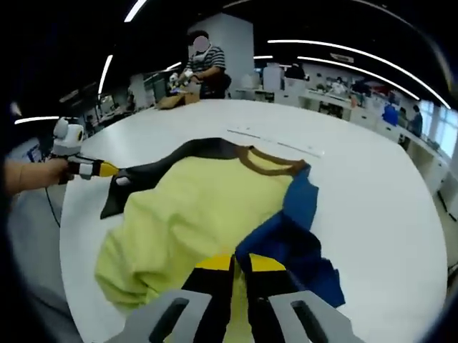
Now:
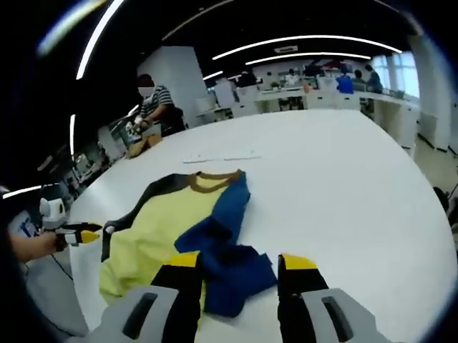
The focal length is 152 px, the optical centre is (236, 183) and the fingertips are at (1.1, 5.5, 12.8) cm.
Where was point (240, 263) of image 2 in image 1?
[313, 278]
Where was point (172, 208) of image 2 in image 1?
[218, 180]
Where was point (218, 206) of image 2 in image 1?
[289, 200]
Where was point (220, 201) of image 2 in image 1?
[290, 194]
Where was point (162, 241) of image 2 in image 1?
[202, 226]
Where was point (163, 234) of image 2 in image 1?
[204, 216]
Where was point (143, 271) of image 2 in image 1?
[173, 266]
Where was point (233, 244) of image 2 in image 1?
[319, 255]
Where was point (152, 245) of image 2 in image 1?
[193, 229]
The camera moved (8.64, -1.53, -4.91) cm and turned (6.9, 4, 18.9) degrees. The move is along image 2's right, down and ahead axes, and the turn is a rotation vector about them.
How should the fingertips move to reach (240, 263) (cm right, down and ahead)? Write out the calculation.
In image 1: (313, 278)
Lens distortion: too large to triangulate
Estimated depth: about 14.8 cm
Right of the camera: about 0.4 cm
Down from the camera: about 8.7 cm
From the fingertips = (right, down, depth) - fingertips = (0.4, 8.7, 14.8) - (1.1, 5.5, 12.8) = (-0.7, 3.2, 2.0) cm
Between the fingers? no
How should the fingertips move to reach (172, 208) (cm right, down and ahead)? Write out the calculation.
In image 1: (218, 180)
Lens distortion: too large to triangulate
Estimated depth: about 28.0 cm
Right of the camera: about -12.6 cm
Down from the camera: about 5.0 cm
From the fingertips = (right, down, depth) - fingertips = (-12.6, 5.0, 28.0) - (1.1, 5.5, 12.8) = (-13.7, -0.5, 15.2) cm
Between the fingers? no
